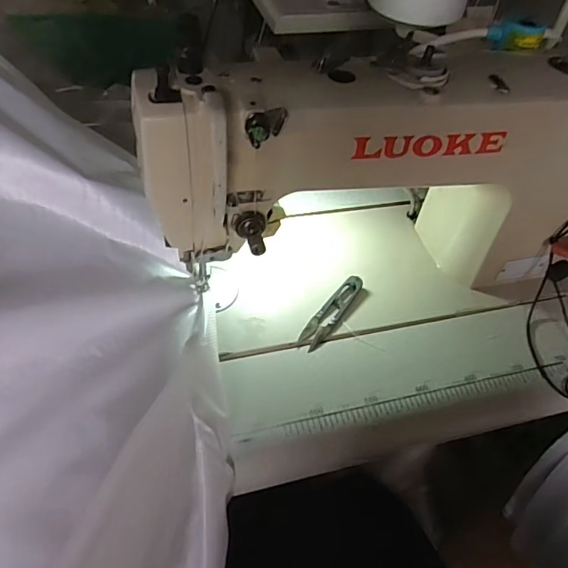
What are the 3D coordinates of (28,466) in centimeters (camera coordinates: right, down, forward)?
(-18.5, 13.3, 35.4)

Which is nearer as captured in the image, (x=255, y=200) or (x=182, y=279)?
(x=255, y=200)

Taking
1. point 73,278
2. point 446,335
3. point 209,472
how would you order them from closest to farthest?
point 209,472
point 73,278
point 446,335

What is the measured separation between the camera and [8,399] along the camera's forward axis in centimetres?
37.3

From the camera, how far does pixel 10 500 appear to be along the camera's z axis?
0.342 meters

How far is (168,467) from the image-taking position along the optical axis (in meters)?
0.347

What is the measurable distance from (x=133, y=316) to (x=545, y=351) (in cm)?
40.2

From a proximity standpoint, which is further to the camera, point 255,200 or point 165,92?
point 255,200

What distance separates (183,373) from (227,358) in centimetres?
6.1

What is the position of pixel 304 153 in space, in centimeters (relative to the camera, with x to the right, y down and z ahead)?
(1.5, -9.5, 35.5)

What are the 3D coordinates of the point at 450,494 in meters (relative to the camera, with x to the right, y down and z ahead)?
(0.373, 0.471, 1.091)

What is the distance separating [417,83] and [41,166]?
1.093 ft

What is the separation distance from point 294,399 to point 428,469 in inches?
34.92

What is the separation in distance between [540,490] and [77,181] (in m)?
0.684

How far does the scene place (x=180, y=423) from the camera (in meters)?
0.362

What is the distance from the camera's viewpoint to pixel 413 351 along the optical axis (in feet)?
1.542

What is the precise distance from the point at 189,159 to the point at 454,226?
1.039 feet

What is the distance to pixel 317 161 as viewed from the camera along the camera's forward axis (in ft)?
1.192

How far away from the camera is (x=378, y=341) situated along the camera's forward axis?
47.3 cm

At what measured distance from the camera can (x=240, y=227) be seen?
1.264 ft

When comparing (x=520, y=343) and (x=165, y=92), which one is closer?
(x=165, y=92)

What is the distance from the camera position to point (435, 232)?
559mm

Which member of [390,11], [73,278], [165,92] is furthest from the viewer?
[390,11]
